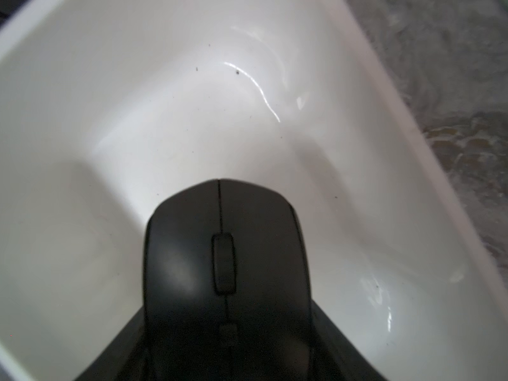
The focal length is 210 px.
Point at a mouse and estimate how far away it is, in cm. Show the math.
Pixel: (228, 294)
Opposite edges: (142, 280), (309, 279)
Apparent size = sqrt((309 - 142)^2 + (280 - 279)^2) = 167 px
Actual size: about 5.5 cm
Depth = focal length * actual size / apparent size = 210 * 5.5 / 167 = 6.9 cm
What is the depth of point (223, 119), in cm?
13.1
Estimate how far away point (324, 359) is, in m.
0.067
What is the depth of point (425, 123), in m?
0.135
